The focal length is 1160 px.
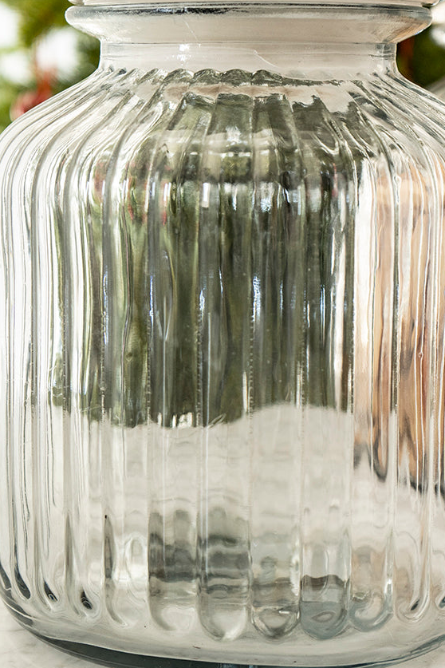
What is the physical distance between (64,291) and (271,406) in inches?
3.5

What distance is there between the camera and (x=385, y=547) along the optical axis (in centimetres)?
43

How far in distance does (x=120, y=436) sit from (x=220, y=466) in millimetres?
40

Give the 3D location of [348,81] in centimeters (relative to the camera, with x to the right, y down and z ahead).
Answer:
(5, -10, 44)

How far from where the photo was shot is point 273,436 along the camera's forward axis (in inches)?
16.3

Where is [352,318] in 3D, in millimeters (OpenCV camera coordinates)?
(47, -6, 416)

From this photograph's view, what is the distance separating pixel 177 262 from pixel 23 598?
0.49ft

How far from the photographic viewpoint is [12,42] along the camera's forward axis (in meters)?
1.70

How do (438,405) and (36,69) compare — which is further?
(36,69)

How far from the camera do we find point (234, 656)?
411 millimetres

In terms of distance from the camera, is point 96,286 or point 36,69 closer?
point 96,286

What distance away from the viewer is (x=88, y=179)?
0.42m

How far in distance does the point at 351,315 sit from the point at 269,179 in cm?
6

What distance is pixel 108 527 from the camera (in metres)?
0.44

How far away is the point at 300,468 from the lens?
0.42 m

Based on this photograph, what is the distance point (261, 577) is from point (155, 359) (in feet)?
0.28

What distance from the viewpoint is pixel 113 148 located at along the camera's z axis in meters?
0.43

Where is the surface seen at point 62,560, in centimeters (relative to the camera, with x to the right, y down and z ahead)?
(-6, 9, 44)

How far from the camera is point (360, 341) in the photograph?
16.5 inches
